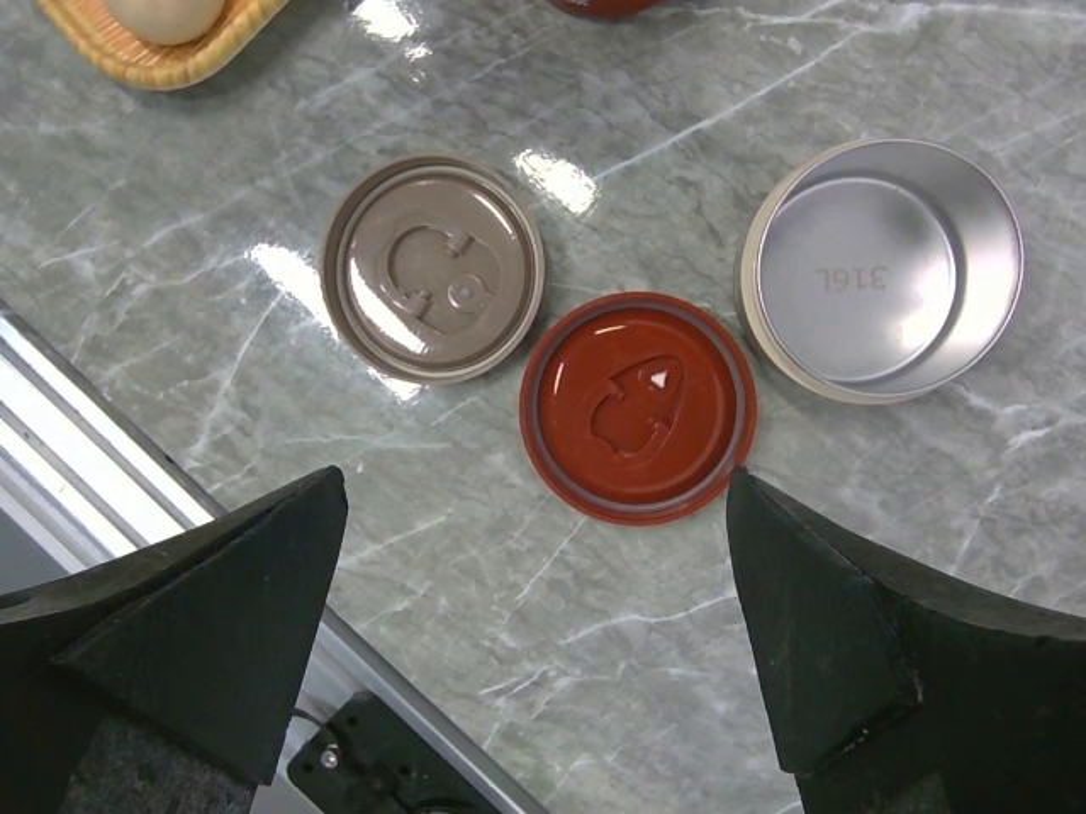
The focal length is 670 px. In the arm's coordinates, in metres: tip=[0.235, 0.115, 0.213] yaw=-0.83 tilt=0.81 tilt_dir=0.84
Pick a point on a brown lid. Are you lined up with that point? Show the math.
Brown lid: pixel (435, 270)
Where the gripper would land if lowered vertically: (591, 412)
Offset right in the picture: about -0.082 m
Offset up in the picture: about 0.073 m
Picture right, in the arm's axes = (cos(yaw), sin(yaw)) = (cos(-0.83), sin(-0.83)) = (0.675, -0.738)
Picture up, in the arm's axes = (-sin(yaw), cos(yaw)) = (0.738, 0.675)
Move = offset right * picture right + offset up * picture up = -0.082 * (0.675, -0.738) + 0.073 * (0.738, 0.675) = (-0.001, 0.110) m
Target = tip + move = (0.235, 0.115) + (-0.001, 0.110) = (0.234, 0.225) m
Length of the move = sqrt((-0.001)^2 + 0.110^2) = 0.110 m
Lined up (within 0.02 m)? 0.110 >= 0.02, so no
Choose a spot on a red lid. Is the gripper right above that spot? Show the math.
Red lid: pixel (638, 399)
Where the gripper would land if lowered vertically: (591, 412)
Offset right in the picture: about 0.025 m
Offset up in the picture: about 0.007 m
Picture right, in the arm's axes = (cos(yaw), sin(yaw)) = (cos(-0.83), sin(-0.83)) = (0.675, -0.738)
Picture up, in the arm's axes = (-sin(yaw), cos(yaw)) = (0.738, 0.675)
Move = offset right * picture right + offset up * picture up = 0.025 * (0.675, -0.738) + 0.007 * (0.738, 0.675) = (0.022, -0.014) m
Target = tip + move = (0.235, 0.115) + (0.022, -0.014) = (0.257, 0.101) m
Length of the move = sqrt(0.022^2 + (-0.014)^2) = 0.026 m
Lined up (within 0.02 m)? 0.026 >= 0.02, so no
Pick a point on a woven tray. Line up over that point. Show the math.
Woven tray: pixel (138, 63)
Where the gripper would land if lowered vertically: (591, 412)
Offset right in the picture: about -0.232 m
Offset up in the picture: about 0.180 m
Picture right, in the arm's axes = (cos(yaw), sin(yaw)) = (cos(-0.83), sin(-0.83)) = (0.675, -0.738)
Picture up, in the arm's axes = (-sin(yaw), cos(yaw)) = (0.738, 0.675)
Move = offset right * picture right + offset up * picture up = -0.232 * (0.675, -0.738) + 0.180 * (0.738, 0.675) = (-0.024, 0.293) m
Target = tip + move = (0.235, 0.115) + (-0.024, 0.293) = (0.211, 0.408) m
Length of the move = sqrt((-0.024)^2 + 0.293^2) = 0.294 m
Already lined up (within 0.02 m)? 0.294 >= 0.02, so no
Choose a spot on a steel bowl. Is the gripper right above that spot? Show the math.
Steel bowl: pixel (884, 258)
Where the gripper would land if lowered vertically: (591, 412)
Offset right in the picture: about 0.144 m
Offset up in the picture: about 0.077 m
Picture right, in the arm's axes = (cos(yaw), sin(yaw)) = (cos(-0.83), sin(-0.83)) = (0.675, -0.738)
Picture up, in the arm's axes = (-sin(yaw), cos(yaw)) = (0.738, 0.675)
Move = offset right * picture right + offset up * picture up = 0.144 * (0.675, -0.738) + 0.077 * (0.738, 0.675) = (0.154, -0.054) m
Target = tip + move = (0.235, 0.115) + (0.154, -0.054) = (0.389, 0.061) m
Length of the move = sqrt(0.154^2 + (-0.054)^2) = 0.163 m
Lined up (within 0.02 m)? 0.163 >= 0.02, so no
